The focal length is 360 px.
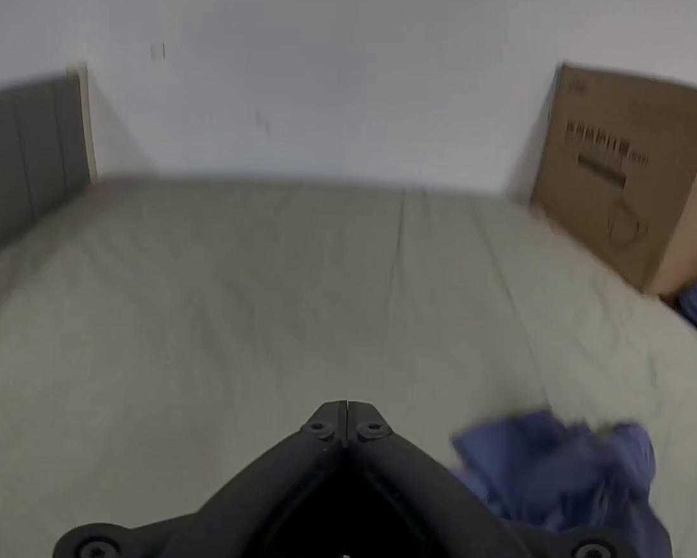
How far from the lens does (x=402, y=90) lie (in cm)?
95.6

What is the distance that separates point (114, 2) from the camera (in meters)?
0.711

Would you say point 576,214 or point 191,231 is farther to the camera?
point 576,214

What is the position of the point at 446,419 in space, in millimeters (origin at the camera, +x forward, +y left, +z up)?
(387, -111, -162)

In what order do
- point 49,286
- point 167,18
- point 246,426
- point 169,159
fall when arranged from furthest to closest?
point 169,159 → point 167,18 → point 49,286 → point 246,426

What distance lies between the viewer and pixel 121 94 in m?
0.875

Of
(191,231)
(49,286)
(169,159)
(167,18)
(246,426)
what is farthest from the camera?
(169,159)

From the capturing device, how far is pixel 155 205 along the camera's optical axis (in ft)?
2.627

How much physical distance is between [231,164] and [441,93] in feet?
2.230

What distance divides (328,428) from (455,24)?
1128 millimetres

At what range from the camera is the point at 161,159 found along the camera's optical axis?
1.008 meters

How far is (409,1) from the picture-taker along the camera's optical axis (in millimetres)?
808

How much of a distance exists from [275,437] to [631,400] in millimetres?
489

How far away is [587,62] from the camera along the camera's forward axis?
0.902 meters

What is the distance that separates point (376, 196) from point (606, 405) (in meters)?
0.752

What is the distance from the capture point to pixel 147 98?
2.942ft

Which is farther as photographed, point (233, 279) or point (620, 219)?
point (620, 219)

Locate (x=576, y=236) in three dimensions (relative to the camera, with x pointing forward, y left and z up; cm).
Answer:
(91.5, -66.5, 11.2)

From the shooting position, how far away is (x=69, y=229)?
2.166 ft

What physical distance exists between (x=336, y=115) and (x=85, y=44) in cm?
85.4

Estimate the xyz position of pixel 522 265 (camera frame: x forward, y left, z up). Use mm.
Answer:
(714, -370, 23)

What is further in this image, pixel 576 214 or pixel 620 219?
pixel 576 214

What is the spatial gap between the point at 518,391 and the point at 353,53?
93.4cm
